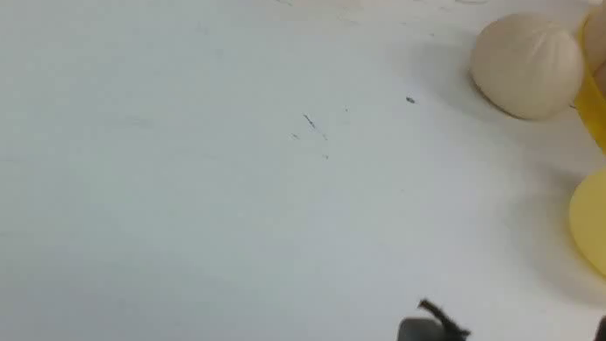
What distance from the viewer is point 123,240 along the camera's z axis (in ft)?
0.795

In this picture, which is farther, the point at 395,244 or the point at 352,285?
the point at 395,244

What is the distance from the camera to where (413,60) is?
388 mm

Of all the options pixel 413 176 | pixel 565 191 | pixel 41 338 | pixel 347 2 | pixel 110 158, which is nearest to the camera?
pixel 41 338

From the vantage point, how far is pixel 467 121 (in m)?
0.372

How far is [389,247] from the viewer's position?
293mm

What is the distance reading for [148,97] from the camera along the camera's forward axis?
0.291m

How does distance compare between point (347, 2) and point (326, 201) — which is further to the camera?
point (347, 2)

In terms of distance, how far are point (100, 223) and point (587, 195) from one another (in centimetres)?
19.8

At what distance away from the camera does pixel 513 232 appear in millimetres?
329

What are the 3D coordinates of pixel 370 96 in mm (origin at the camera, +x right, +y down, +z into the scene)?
(29, -32, 352)

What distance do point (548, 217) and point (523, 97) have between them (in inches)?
2.47

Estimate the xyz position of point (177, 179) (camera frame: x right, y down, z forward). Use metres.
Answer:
(-0.043, 0.003, 0.270)

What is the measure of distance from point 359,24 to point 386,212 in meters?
0.121

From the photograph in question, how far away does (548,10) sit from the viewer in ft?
1.598

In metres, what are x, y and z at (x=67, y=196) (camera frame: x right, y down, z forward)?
(-0.074, 0.008, 0.244)

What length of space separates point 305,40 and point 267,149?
0.262 feet

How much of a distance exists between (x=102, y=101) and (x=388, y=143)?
12.2cm

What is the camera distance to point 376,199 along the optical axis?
12.12 inches

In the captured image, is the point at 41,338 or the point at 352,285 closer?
the point at 41,338

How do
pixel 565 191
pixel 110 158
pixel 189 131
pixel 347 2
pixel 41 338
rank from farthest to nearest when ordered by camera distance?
pixel 347 2
pixel 565 191
pixel 189 131
pixel 110 158
pixel 41 338

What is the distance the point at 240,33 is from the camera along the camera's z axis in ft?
1.127

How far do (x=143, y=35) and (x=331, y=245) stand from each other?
0.114m
